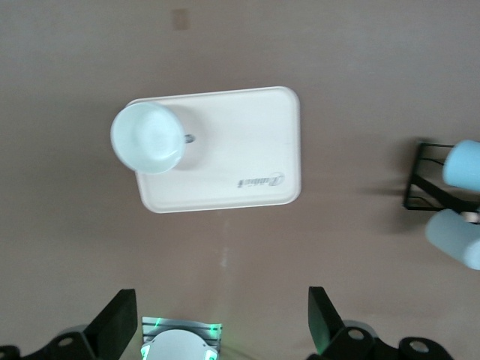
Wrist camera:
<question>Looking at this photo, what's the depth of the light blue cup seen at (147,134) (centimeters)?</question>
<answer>About 51.0 centimeters</answer>
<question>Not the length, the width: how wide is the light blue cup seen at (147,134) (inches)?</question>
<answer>About 4.7 inches</answer>
